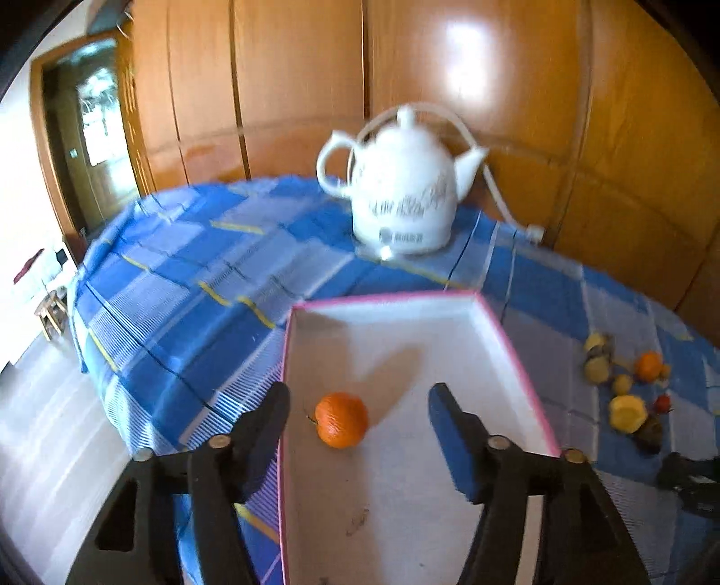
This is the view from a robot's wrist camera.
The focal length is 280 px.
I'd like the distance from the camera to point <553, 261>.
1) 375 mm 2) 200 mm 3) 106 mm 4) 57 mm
1) 375 mm
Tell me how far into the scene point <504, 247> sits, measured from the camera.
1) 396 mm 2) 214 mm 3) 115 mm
1) 396 mm
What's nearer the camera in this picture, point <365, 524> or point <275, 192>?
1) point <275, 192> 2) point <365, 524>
2) point <365, 524>
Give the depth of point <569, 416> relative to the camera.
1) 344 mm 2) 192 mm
2) 192 mm
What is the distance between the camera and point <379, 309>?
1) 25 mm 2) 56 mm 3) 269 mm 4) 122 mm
3) 269 mm
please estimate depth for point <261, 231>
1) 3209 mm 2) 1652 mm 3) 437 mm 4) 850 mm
3) 437 mm
